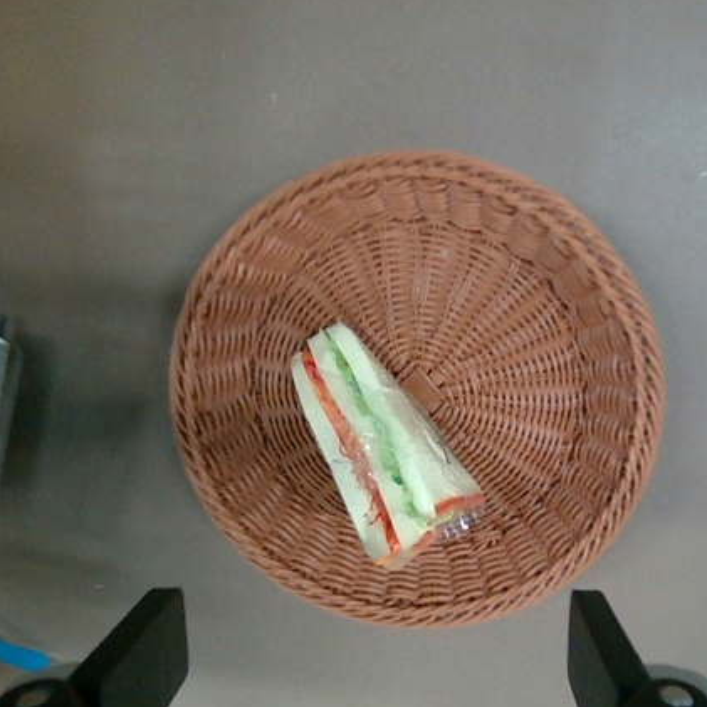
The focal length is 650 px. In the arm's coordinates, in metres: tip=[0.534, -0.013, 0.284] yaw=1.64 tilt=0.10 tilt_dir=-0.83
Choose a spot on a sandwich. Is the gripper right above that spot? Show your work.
Sandwich: at (382, 444)
Going straight down, the gripper lands at: (440, 380)
Error right in the picture ≈ -0.027 m
Error up in the picture ≈ -0.020 m
Picture right, in the arm's axes = (cos(yaw), sin(yaw)) = (cos(1.64), sin(1.64)) = (-0.069, 0.998)
Picture up, in the arm's axes = (-sin(yaw), cos(yaw)) = (-0.998, -0.069)
Move = error right · picture right + error up · picture up = -0.027 · (-0.069, 0.998) + (-0.020) · (-0.998, -0.069) = (0.022, -0.026) m
New position = tip + move = (0.534, -0.013) + (0.022, -0.026) = (0.556, -0.039) m
Length of the move = √(0.022² + (-0.026)²) = 0.034 m
Lined up (within 0.02 m)? 0.034 ≥ 0.02, so no
